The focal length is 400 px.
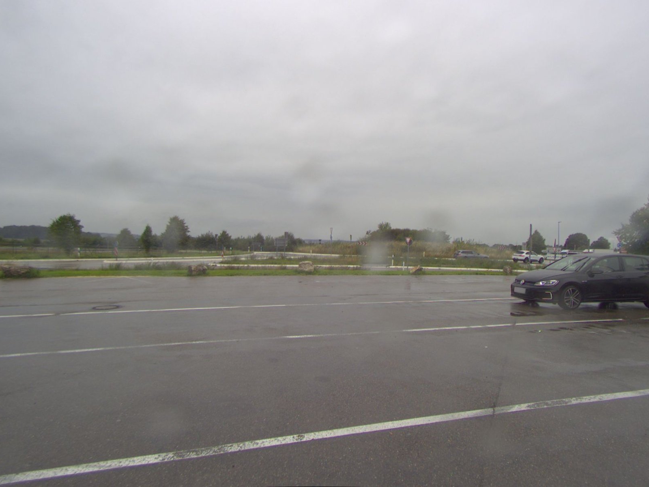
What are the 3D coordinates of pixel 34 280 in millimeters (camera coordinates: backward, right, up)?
(-13625, -10048, -1239)

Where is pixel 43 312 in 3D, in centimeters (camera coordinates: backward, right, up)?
(-860, -614, -144)

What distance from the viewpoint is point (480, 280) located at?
686 inches

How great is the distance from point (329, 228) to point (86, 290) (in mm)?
37193

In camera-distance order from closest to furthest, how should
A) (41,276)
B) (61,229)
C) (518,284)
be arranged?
(518,284)
(41,276)
(61,229)

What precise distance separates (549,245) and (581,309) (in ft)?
144

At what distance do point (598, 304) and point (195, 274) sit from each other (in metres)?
14.7

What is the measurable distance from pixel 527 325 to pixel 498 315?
1.06m

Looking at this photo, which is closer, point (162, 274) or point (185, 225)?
point (162, 274)

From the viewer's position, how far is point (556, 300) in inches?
425

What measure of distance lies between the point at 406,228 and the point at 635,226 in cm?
5012

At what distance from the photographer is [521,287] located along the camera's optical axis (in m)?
11.6

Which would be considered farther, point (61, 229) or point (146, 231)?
point (146, 231)

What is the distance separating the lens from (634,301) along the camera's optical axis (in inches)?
463

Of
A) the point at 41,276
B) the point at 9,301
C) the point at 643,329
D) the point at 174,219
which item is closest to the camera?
the point at 643,329

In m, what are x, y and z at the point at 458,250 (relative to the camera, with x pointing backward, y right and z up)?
(-53.30, 17.84, -0.91)

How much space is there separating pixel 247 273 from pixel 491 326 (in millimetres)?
12308

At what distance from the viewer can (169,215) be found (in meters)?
60.4

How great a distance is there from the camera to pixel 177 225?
197 feet

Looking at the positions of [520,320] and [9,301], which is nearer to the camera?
[520,320]

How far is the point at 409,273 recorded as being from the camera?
69.9ft

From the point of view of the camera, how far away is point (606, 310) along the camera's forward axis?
9998mm

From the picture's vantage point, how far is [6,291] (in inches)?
440
